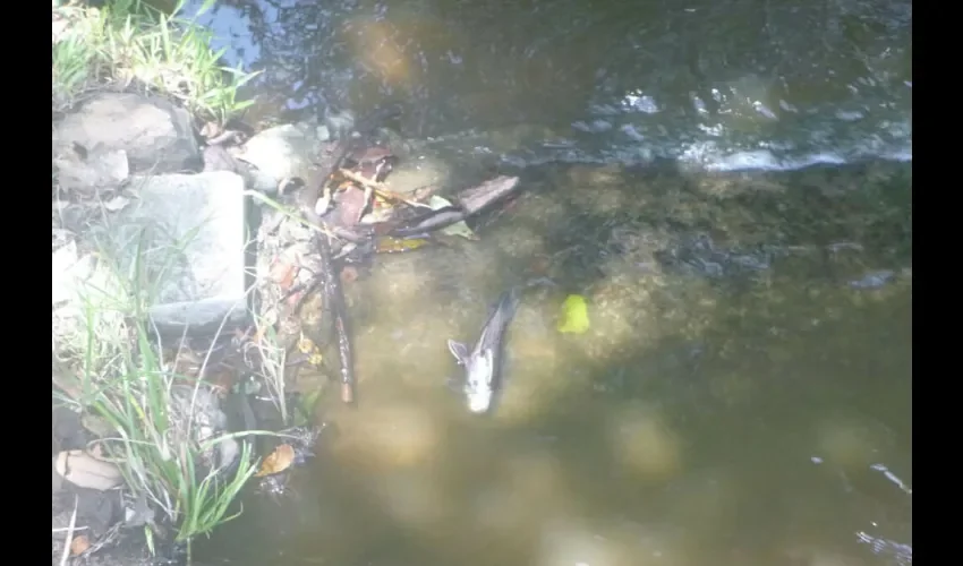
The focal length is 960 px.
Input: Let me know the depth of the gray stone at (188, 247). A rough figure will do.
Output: about 5 ft
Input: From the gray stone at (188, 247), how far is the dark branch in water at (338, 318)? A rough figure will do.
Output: about 1 ft
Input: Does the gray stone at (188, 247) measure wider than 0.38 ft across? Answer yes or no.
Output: yes
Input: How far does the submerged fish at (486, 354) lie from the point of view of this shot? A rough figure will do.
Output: about 5 ft
